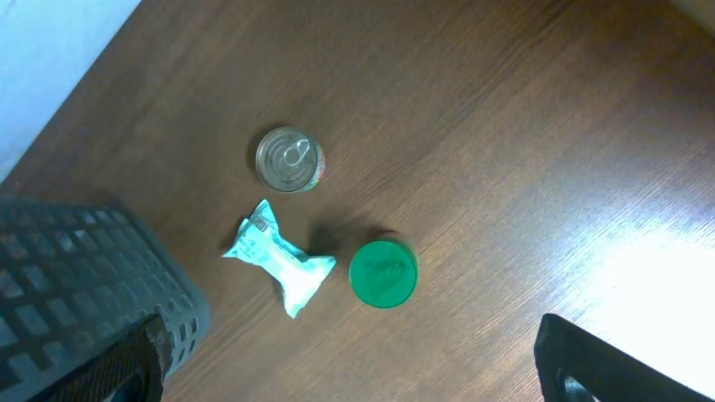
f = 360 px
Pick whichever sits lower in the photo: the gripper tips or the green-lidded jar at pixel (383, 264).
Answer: the gripper tips
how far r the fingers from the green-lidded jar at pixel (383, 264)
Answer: 0.254m
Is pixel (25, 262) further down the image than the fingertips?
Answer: no
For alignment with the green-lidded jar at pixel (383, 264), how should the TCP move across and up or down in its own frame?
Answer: 0.027m right, then 0.128m down
